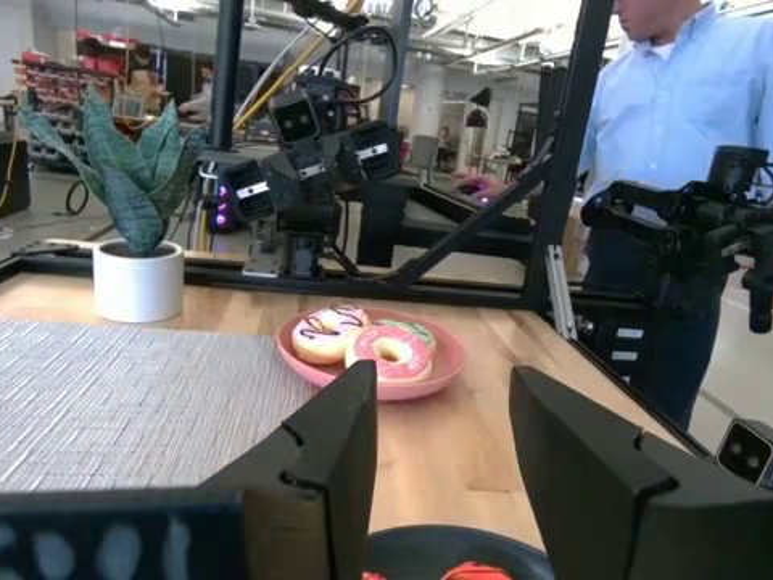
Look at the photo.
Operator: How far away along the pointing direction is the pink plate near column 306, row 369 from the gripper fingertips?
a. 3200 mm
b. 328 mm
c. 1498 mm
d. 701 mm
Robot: b
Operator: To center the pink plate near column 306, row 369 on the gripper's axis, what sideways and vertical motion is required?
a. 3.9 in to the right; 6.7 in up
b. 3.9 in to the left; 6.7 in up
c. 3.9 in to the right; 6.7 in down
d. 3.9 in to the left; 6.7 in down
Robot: d
